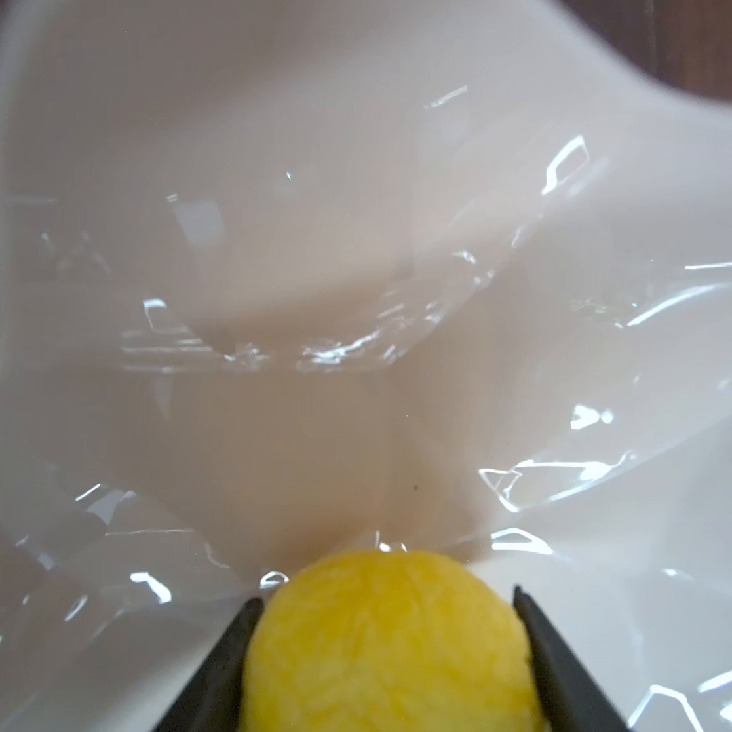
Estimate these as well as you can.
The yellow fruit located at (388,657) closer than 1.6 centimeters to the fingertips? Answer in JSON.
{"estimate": false}
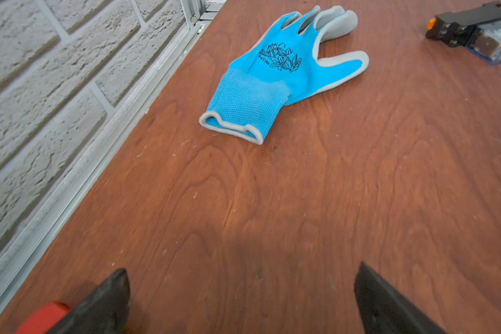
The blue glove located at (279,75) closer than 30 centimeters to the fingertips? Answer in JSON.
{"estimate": true}
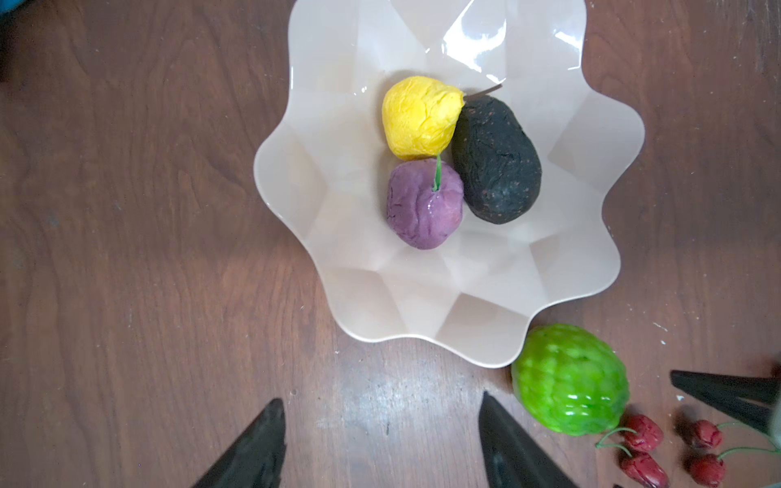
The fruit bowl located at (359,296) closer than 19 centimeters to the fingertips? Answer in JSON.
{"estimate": true}
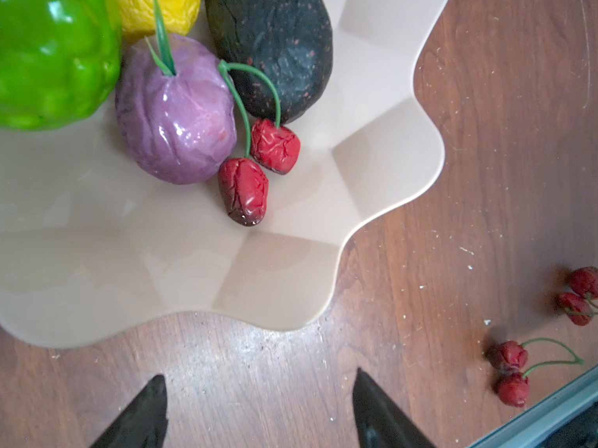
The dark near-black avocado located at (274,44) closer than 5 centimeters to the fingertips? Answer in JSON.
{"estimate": false}
